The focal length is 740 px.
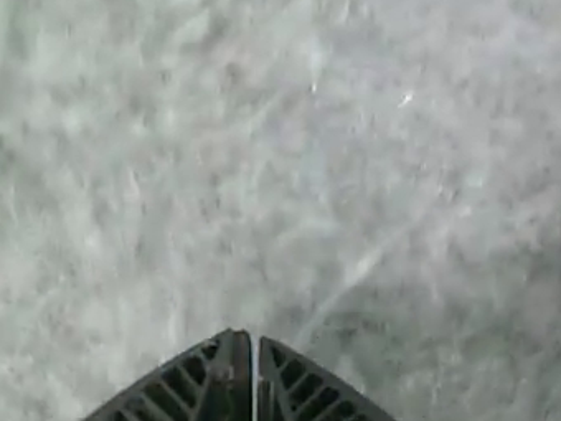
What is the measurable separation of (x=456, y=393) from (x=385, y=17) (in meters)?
0.08

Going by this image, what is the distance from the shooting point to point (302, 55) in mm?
167

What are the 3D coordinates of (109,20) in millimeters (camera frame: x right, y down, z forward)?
(-38, -42, 170)

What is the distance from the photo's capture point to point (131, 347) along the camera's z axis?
0.15 metres

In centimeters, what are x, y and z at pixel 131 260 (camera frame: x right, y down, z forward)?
(-3.1, 1.0, 15.5)

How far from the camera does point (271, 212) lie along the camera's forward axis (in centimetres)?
15.7

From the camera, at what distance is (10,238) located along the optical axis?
0.514 feet

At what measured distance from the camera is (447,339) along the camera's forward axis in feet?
0.49

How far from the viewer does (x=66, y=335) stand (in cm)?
15.1

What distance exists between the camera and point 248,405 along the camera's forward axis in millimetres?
126

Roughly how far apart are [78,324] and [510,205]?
0.306 feet

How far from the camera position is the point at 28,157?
16.1cm

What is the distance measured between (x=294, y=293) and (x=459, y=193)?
1.62 inches

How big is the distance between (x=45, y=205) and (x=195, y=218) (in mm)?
32

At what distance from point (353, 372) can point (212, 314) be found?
3.1 cm

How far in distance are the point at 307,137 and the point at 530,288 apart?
2.23 inches

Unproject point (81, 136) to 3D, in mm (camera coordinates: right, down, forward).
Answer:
(-43, -16, 162)

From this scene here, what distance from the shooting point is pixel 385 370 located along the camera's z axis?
14.8 centimetres
